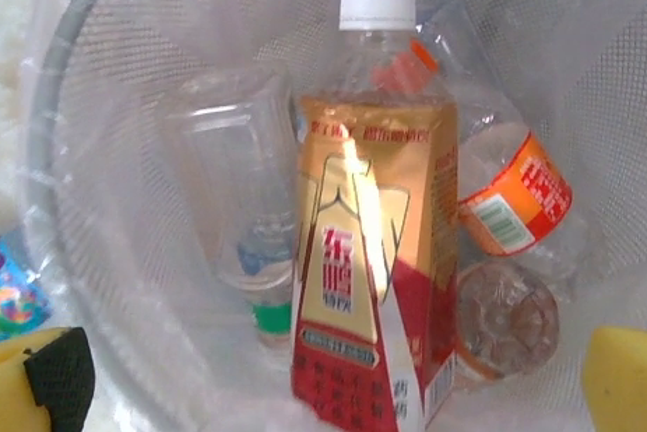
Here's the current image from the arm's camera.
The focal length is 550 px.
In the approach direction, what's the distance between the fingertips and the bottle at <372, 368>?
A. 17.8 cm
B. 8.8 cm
B
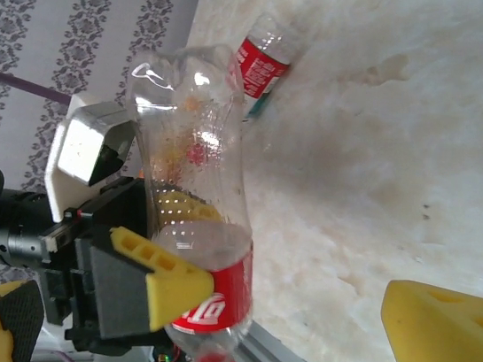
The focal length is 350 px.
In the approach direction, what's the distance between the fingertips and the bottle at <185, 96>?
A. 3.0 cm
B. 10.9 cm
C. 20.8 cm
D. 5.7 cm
B
